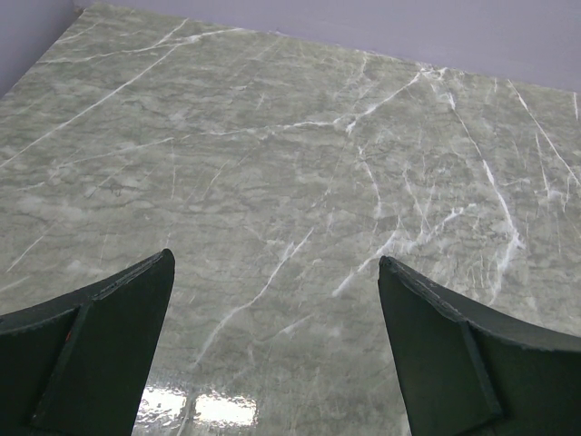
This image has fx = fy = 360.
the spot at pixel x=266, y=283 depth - 9.8 inches
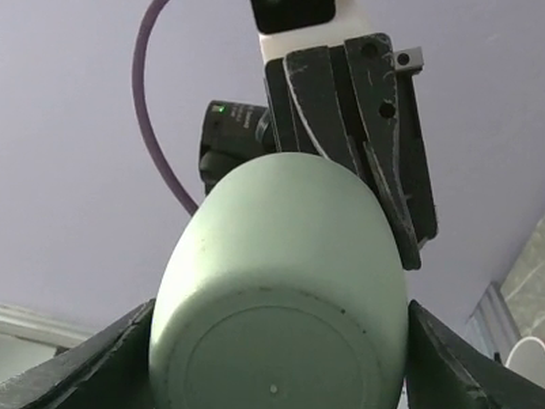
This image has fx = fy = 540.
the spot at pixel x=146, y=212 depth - 33.0 inches
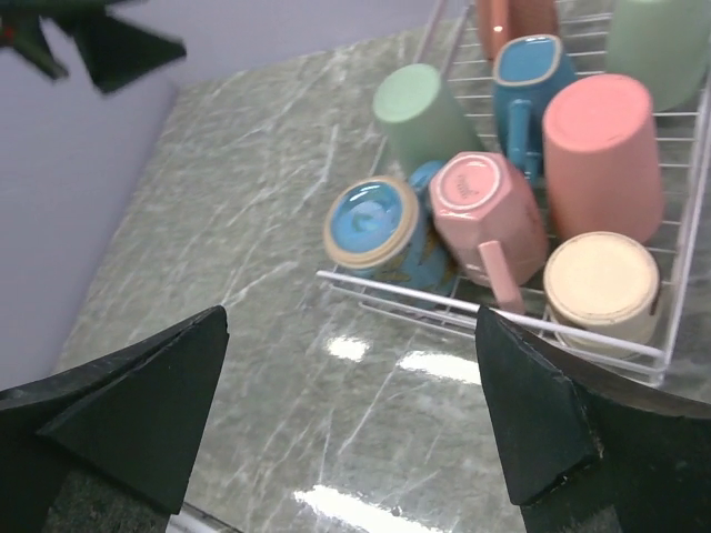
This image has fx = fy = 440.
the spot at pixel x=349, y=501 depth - 16.7 inches
